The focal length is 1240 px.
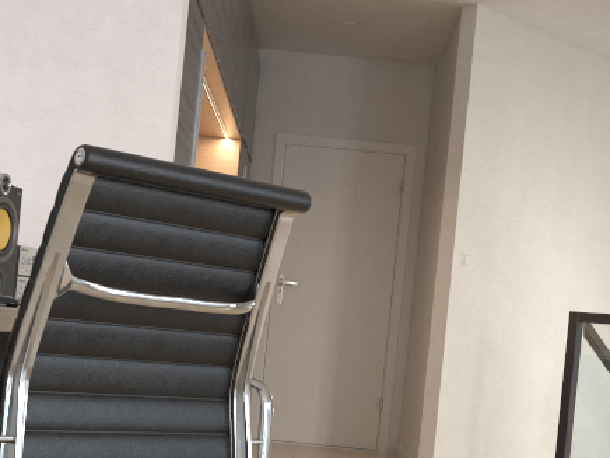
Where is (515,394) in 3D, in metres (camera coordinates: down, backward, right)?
(1.00, -7.44, 1.27)

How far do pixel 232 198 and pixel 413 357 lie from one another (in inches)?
241

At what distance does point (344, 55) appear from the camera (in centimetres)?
869

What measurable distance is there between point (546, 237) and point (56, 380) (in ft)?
19.8

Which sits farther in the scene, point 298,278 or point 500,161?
point 298,278

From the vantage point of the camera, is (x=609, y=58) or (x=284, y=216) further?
(x=609, y=58)

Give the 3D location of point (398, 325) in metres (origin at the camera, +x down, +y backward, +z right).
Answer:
(0.67, -8.55, 0.64)

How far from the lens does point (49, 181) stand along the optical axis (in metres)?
4.03

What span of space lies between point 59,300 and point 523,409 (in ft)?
19.6

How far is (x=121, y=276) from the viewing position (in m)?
1.93

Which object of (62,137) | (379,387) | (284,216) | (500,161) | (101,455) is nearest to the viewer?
(101,455)

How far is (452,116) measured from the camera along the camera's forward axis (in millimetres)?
7143

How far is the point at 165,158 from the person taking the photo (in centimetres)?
404

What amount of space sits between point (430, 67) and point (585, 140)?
1323mm

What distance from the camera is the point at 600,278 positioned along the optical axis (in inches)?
318

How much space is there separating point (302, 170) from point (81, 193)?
22.5 ft

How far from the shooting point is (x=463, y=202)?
7059mm

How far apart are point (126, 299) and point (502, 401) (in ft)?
18.8

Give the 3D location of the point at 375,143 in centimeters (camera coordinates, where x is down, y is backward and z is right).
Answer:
(-58, -866, 49)

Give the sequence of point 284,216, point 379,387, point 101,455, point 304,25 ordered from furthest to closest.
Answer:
point 379,387 > point 304,25 > point 284,216 > point 101,455

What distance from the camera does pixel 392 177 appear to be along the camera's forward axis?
8.65 m

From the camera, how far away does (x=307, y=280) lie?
8586 millimetres

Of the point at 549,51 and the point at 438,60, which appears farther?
the point at 438,60
